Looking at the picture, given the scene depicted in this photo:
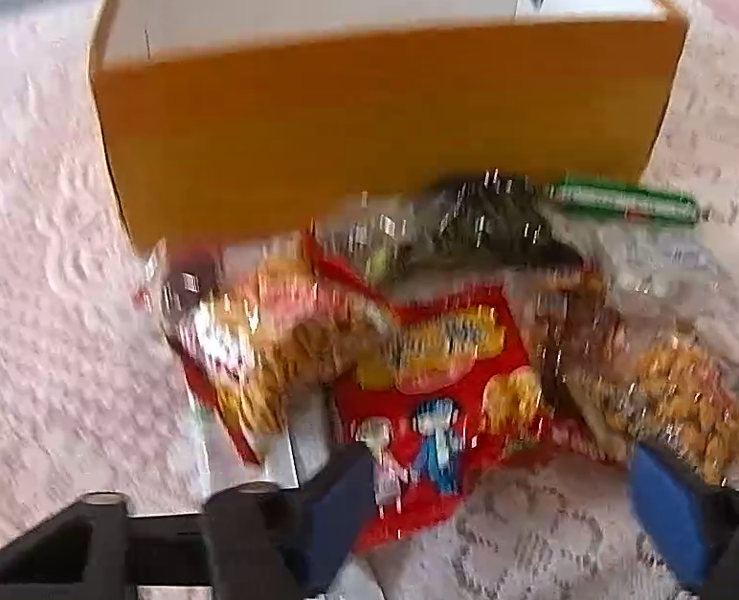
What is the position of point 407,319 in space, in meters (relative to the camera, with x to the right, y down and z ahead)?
(0.017, 0.008, 0.317)

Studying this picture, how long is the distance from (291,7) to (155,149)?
22.3cm

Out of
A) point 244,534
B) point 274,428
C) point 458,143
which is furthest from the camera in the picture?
point 458,143

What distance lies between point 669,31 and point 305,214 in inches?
8.21

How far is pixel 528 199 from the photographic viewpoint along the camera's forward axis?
36.3 centimetres

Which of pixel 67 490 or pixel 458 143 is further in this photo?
pixel 458 143

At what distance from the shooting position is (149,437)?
30.0 centimetres

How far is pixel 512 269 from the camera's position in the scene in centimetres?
35.3

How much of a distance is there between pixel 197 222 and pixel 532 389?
18.5 centimetres

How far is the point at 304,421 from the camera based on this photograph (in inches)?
11.58

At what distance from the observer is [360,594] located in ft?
0.813

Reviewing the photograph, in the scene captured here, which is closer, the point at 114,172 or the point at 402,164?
the point at 114,172

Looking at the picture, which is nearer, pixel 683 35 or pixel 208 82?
pixel 208 82

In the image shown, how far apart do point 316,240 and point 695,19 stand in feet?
1.537

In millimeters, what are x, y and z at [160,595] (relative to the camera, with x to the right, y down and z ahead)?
(-84, 112, 250)

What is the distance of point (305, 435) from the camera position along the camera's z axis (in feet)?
0.950

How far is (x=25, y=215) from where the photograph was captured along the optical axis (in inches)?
15.38

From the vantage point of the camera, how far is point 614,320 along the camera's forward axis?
31.5 centimetres

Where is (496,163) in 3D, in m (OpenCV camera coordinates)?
(0.065, -0.071, 0.363)

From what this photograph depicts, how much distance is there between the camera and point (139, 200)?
329 mm

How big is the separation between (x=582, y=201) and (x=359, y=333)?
0.560 ft

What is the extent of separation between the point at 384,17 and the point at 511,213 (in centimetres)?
23.6

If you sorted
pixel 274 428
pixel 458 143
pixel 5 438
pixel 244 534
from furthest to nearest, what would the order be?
pixel 458 143
pixel 5 438
pixel 274 428
pixel 244 534
